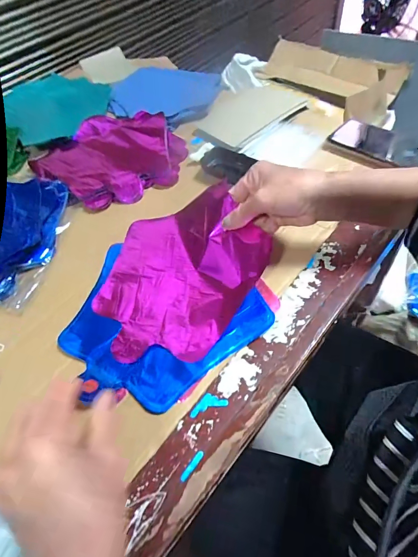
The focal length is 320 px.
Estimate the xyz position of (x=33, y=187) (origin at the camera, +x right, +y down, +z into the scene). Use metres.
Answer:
(-0.294, -0.153, 0.540)

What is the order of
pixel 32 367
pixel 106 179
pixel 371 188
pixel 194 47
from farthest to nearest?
pixel 194 47, pixel 106 179, pixel 32 367, pixel 371 188

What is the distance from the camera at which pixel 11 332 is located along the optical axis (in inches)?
15.60

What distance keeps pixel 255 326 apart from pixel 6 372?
0.285 meters

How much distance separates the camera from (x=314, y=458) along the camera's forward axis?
34.12 inches

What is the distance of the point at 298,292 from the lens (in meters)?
0.390

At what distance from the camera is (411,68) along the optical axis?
2.878ft

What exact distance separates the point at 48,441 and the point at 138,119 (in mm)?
580

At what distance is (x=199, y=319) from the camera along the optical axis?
374 millimetres

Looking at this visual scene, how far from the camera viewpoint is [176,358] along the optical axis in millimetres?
352

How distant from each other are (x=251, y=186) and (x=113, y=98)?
1.782 ft

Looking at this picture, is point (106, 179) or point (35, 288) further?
point (106, 179)

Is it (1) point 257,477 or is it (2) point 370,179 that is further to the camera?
(1) point 257,477

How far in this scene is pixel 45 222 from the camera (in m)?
0.498

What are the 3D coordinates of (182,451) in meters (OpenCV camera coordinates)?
(-0.024, 0.161, 0.302)

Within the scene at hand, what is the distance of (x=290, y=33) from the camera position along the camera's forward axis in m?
1.779

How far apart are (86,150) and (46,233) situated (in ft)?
0.665

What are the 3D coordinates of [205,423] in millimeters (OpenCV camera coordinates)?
(-4, 140, 313)

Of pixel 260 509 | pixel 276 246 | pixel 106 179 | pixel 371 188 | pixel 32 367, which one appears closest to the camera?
pixel 371 188

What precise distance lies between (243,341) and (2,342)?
290 millimetres

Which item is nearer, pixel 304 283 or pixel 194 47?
pixel 304 283

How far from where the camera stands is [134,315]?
0.389 m

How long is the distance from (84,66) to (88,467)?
0.966 metres
